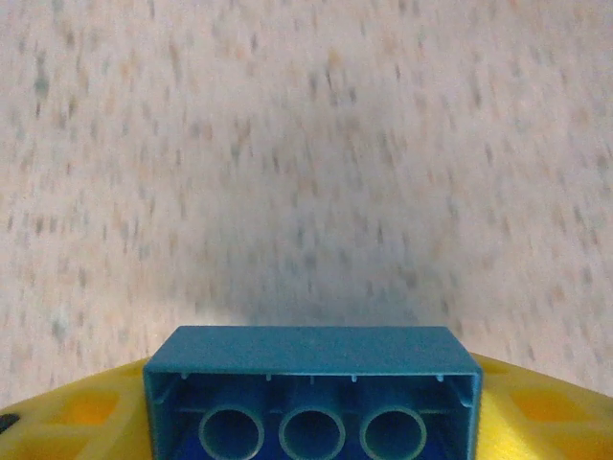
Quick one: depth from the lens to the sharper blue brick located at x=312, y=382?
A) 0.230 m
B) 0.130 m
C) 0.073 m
C)

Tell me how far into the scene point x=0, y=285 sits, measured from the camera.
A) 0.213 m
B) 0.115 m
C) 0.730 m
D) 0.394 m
B)

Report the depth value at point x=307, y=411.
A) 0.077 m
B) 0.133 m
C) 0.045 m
A)

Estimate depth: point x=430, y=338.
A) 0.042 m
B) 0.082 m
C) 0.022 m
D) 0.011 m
B)

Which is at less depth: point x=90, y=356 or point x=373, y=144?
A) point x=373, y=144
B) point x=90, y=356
A)

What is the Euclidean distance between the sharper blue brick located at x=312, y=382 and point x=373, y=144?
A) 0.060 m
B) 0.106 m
A)

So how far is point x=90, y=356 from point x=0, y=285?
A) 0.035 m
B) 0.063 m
A)

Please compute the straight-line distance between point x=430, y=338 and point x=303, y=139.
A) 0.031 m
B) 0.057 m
B)

